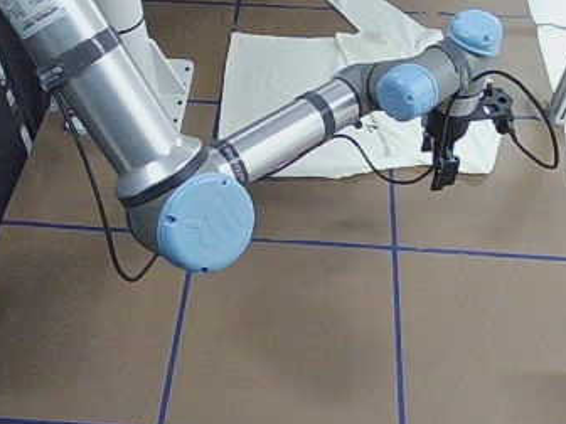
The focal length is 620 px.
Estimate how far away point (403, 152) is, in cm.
137.0
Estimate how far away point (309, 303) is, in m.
1.158
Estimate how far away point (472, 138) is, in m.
1.413
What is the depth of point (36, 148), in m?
1.383
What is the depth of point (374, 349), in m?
1.109
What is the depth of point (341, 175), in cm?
134.0
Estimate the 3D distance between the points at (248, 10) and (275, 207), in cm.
70.0
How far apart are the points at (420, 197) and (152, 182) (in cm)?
77.9
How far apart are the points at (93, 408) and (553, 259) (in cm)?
90.2
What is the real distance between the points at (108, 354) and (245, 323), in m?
0.246
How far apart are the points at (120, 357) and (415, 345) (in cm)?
52.2
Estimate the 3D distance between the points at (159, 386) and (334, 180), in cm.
57.1
